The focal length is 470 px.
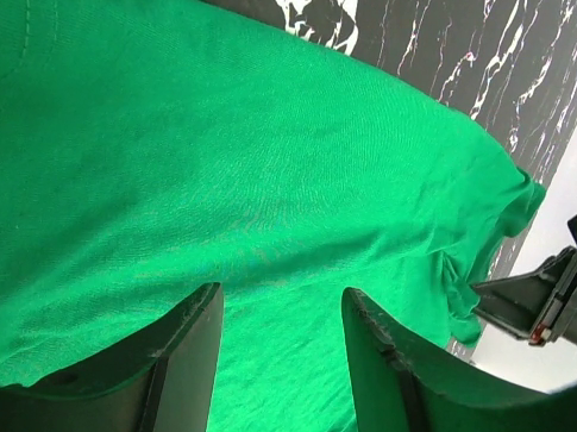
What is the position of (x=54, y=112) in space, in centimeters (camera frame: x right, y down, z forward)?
(-6.6, -2.9, 13.0)

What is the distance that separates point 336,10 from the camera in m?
0.200

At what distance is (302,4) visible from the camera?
0.185m

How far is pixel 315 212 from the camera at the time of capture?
9.77 inches

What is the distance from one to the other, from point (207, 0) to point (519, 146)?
0.426m

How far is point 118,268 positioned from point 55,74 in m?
0.071

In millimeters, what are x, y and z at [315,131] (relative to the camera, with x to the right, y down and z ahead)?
(13, -40, 221)

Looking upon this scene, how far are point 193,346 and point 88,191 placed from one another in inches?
2.88

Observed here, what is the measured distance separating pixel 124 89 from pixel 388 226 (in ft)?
0.706

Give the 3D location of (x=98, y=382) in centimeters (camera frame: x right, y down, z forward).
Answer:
(-2.9, 2.5, 6.9)

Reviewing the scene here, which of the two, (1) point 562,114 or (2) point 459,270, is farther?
(1) point 562,114

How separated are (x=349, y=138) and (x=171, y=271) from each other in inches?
4.47

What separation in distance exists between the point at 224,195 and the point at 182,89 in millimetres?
51

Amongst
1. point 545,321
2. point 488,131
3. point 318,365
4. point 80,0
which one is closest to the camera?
point 80,0

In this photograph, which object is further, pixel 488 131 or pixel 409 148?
pixel 488 131

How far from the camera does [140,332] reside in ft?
0.322

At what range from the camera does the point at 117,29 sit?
0.129 meters

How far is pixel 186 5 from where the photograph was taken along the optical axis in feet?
0.471

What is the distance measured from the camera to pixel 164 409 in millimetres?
80

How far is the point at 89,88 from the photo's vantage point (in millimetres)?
133

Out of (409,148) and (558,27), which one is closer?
(409,148)

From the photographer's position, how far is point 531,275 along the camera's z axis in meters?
0.460

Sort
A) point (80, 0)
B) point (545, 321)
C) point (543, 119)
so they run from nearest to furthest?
point (80, 0)
point (545, 321)
point (543, 119)
